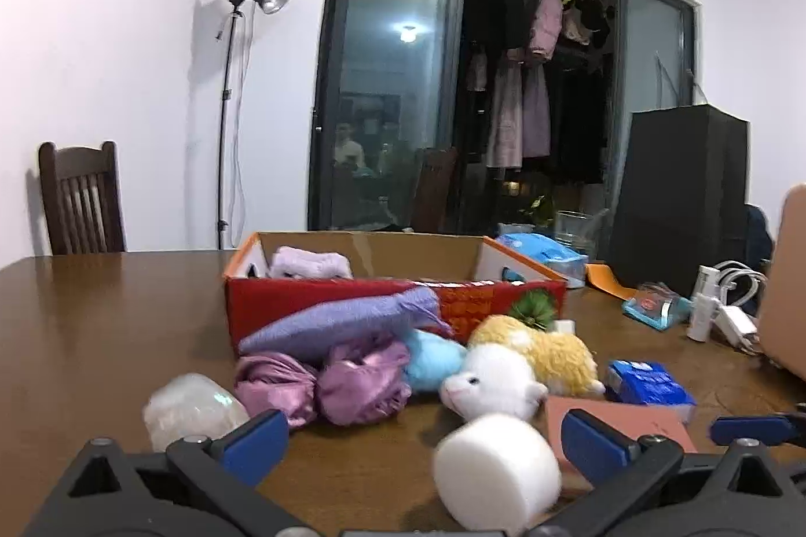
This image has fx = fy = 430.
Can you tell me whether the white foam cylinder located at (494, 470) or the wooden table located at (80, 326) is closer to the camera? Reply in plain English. Looking at the white foam cylinder located at (494, 470) and the wooden table located at (80, 326), the camera sits closer to the white foam cylinder.
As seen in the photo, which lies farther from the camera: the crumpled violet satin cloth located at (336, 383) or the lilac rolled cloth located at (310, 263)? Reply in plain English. As for the crumpled violet satin cloth located at (336, 383) and the lilac rolled cloth located at (310, 263), the farther away is the lilac rolled cloth.
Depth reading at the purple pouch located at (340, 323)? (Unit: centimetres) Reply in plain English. The purple pouch located at (340, 323) appears at a camera distance of 28.3cm.
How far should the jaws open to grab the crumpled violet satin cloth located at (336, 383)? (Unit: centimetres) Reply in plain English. To grasp the crumpled violet satin cloth located at (336, 383), the gripper must open about 5.9cm.
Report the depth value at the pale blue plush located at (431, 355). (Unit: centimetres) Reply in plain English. Relative to the camera, the pale blue plush located at (431, 355) sits at a depth of 32.1cm.
